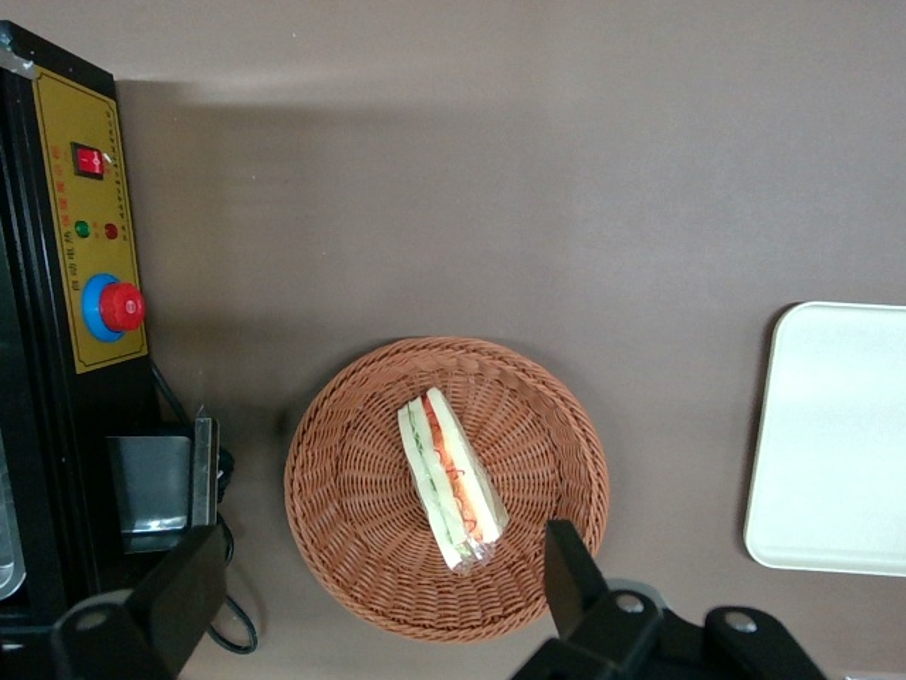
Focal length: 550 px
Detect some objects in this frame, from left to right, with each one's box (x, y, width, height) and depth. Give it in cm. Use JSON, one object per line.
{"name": "black machine", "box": [0, 21, 160, 619], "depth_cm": 42.6}
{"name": "brown wicker basket", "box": [285, 337, 324, 305], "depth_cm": 54.6}
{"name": "wrapped sandwich", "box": [398, 388, 110, 184], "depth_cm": 42.6}
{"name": "white tray", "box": [745, 302, 161, 275], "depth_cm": 53.0}

